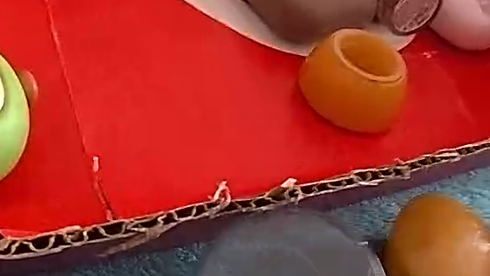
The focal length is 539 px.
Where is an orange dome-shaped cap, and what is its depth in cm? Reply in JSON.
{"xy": [444, 254], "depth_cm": 12.6}
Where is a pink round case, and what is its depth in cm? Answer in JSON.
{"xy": [470, 15], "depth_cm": 20.2}
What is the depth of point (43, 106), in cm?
15.0
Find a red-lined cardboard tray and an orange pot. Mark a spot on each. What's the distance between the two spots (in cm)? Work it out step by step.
Red-lined cardboard tray: at (113, 228), depth: about 8.9 cm
Orange pot: at (354, 80), depth: about 16.1 cm
Gap across the image: about 7.2 cm
Depth gap = 16.1 - 8.9 = 7.2 cm
Distance = sqrt(gap across the image^2 + depth gap^2) = sqrt(7.2^2 + 7.2^2) = 10.2 cm
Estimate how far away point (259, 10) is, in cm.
19.6
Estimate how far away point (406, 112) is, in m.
0.183
